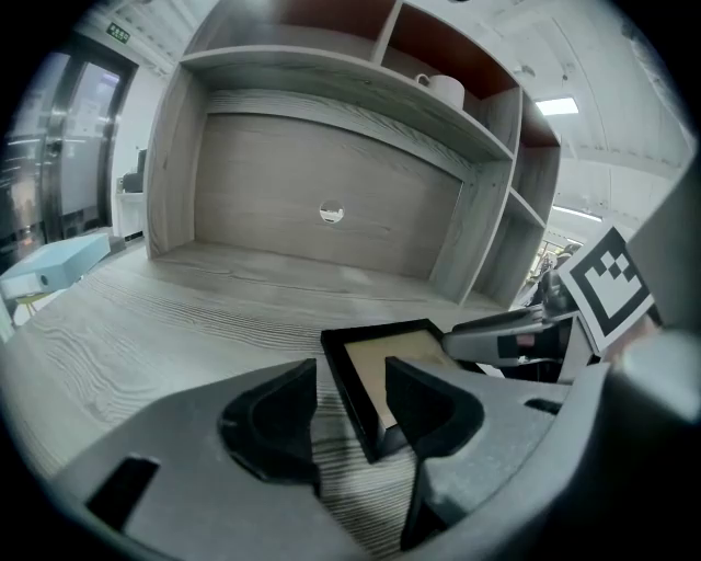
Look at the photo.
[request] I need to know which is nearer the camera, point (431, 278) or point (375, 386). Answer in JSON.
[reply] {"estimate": "point (375, 386)"}
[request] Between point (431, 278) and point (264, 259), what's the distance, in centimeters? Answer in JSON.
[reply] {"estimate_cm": 41.6}
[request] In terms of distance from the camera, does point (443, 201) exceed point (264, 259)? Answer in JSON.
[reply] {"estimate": true}
